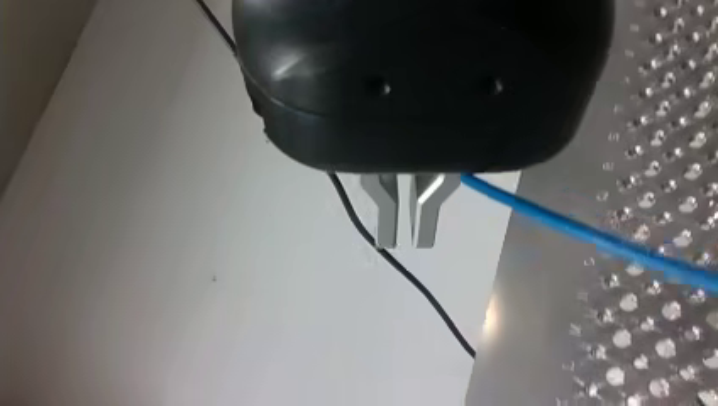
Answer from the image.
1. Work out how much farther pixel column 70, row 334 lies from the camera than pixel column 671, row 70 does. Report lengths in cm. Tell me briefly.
My estimate is 123 centimeters.
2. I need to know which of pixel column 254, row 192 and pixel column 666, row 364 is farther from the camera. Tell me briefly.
Pixel column 254, row 192, I'd say.
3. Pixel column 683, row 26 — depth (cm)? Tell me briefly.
About 32 centimeters.
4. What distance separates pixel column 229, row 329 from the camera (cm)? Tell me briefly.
About 130 centimeters.
